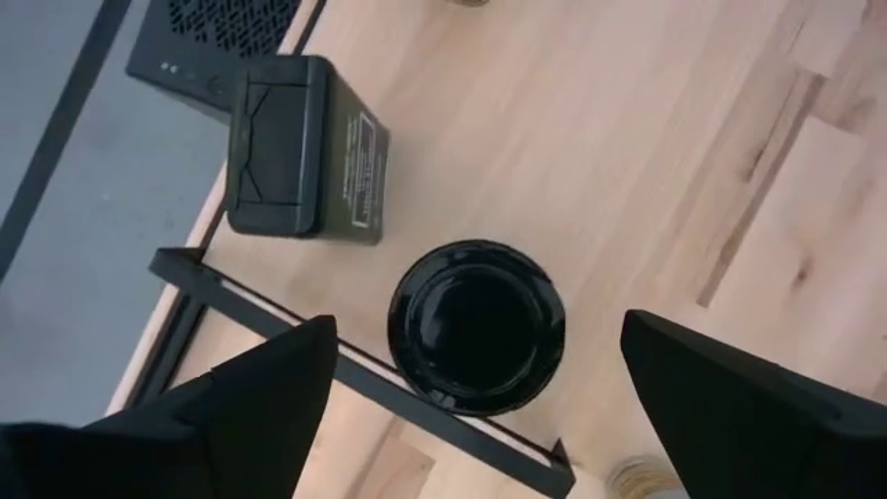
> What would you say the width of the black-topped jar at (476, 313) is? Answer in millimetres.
About 44 mm.
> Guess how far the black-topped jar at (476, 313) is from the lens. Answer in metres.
About 0.109 m.
